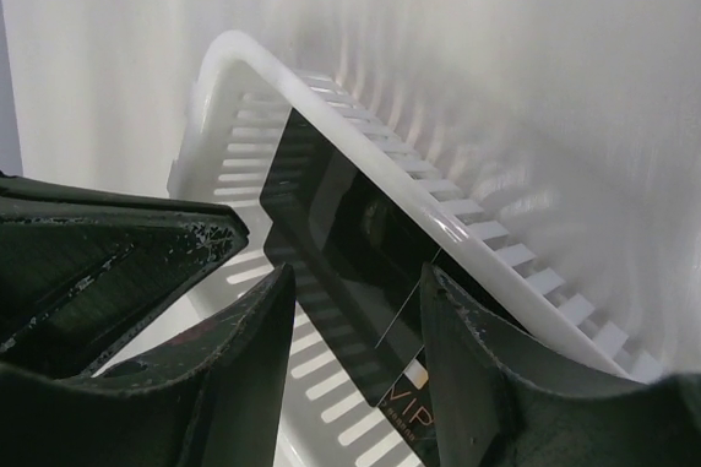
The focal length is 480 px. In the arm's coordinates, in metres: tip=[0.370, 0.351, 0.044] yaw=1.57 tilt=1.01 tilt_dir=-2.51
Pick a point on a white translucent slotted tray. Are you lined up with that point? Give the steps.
White translucent slotted tray: pixel (349, 455)
Spot straight below the gripper: (391, 267)
Error right in the picture ≈ -0.005 m
Error up in the picture ≈ -0.062 m
Picture right, in the arm's axes = (cos(yaw), sin(yaw)) = (cos(1.57), sin(1.57)) = (0.001, 1.000)
Picture up, in the arm's axes = (-sin(yaw), cos(yaw)) = (-1.000, 0.001)
Move = error right × picture right + error up × picture up = -0.005 × (0.001, 1.000) + (-0.062) × (-1.000, 0.001) = (0.062, -0.005) m
Target = tip + move = (0.370, 0.351) + (0.062, -0.005) = (0.432, 0.346) m
Length of the move = √(0.062² + (-0.005)²) = 0.062 m
Lined up (within 0.02 m)? 0.062 ≥ 0.02, so no
